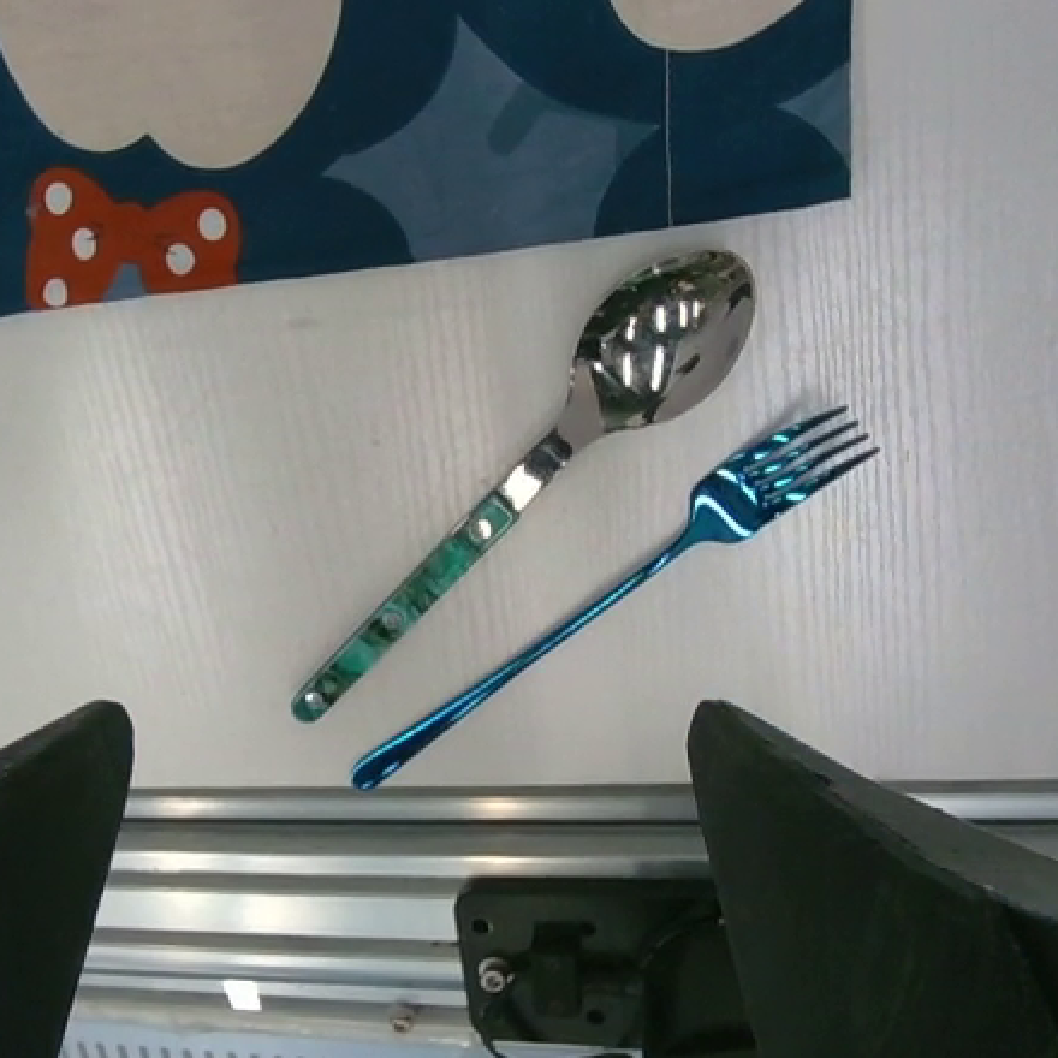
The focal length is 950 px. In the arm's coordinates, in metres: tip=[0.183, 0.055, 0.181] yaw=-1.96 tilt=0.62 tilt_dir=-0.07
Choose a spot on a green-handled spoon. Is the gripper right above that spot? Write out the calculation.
Green-handled spoon: pixel (662, 342)
Going straight down, the gripper lands at: (526, 503)
Error right in the picture ≈ 0.038 m
Error up in the picture ≈ 0.051 m
Picture right, in the arm's axes = (cos(yaw), sin(yaw)) = (cos(-1.96), sin(-1.96)) = (-0.379, -0.925)
Picture up, in the arm's axes = (-sin(yaw), cos(yaw)) = (0.925, -0.379)
Move = error right × picture right + error up × picture up = 0.038 × (-0.379, -0.925) + 0.051 × (0.925, -0.379) = (0.033, -0.054) m
Target = tip + move = (0.183, 0.055) + (0.033, -0.054) = (0.216, 0.001) m
Distance to move = √(0.033² + (-0.054)²) = 0.063 m
Lined up (within 0.02 m)? 0.063 ≥ 0.02, so no
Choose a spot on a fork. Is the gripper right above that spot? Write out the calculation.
Fork: pixel (770, 479)
Going straight down, the gripper lands at: (526, 503)
Error right in the picture ≈ 0.074 m
Error up in the picture ≈ 0.011 m
Picture right, in the arm's axes = (cos(yaw), sin(yaw)) = (cos(-1.96), sin(-1.96)) = (-0.379, -0.925)
Picture up, in the arm's axes = (-sin(yaw), cos(yaw)) = (0.925, -0.379)
Move = error right × picture right + error up × picture up = 0.074 × (-0.379, -0.925) + 0.011 × (0.925, -0.379) = (-0.018, -0.073) m
Target = tip + move = (0.183, 0.055) + (-0.018, -0.073) = (0.165, -0.018) m
Distance to move = √((-0.018)² + (-0.073)²) = 0.075 m
Lined up (within 0.02 m)? 0.075 ≥ 0.02, so no
